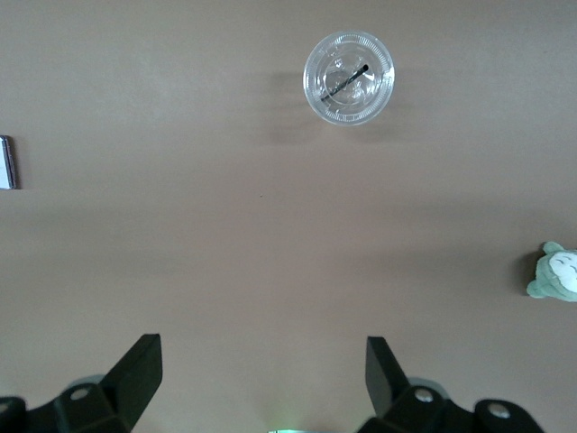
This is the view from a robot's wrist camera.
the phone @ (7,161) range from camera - 0.558 meters
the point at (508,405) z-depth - 0.097 meters
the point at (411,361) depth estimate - 0.625 meters
